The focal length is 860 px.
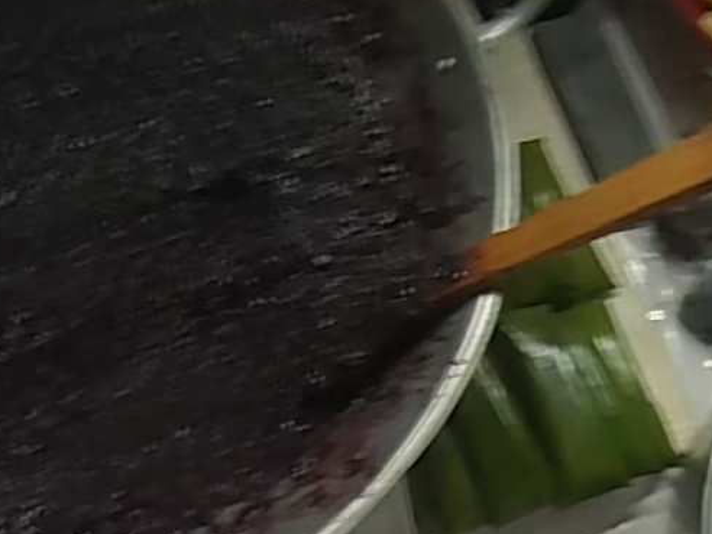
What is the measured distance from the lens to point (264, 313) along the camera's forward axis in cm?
43.2

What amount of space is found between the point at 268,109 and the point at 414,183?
0.284ft

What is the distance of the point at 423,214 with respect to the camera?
1.469 ft

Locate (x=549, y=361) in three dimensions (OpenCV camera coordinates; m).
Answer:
(0.122, 0.059, 0.536)

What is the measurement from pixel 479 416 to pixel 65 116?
292 millimetres

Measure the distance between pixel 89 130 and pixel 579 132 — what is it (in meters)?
0.374

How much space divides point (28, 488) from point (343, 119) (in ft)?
0.785

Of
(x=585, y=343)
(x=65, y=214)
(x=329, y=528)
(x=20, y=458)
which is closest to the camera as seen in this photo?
(x=329, y=528)

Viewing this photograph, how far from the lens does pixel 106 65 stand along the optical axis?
0.479m

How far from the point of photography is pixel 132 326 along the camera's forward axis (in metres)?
0.434

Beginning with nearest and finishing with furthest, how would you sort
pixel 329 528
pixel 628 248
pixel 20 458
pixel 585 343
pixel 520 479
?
pixel 329 528 < pixel 20 458 < pixel 520 479 < pixel 585 343 < pixel 628 248

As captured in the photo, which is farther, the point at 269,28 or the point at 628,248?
the point at 628,248

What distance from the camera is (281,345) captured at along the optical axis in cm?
42.0

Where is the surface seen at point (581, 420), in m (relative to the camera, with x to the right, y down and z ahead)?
(0.139, 0.095, 0.522)

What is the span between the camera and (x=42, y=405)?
1.334 ft

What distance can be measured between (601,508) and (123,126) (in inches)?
15.72

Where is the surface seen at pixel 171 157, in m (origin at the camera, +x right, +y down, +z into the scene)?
(-0.095, -0.056, 0.459)

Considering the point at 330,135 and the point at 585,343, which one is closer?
the point at 330,135

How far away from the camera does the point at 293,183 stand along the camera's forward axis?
17.75 inches

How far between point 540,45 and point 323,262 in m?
0.360

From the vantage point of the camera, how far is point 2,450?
1.300ft

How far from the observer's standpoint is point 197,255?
1.468 feet
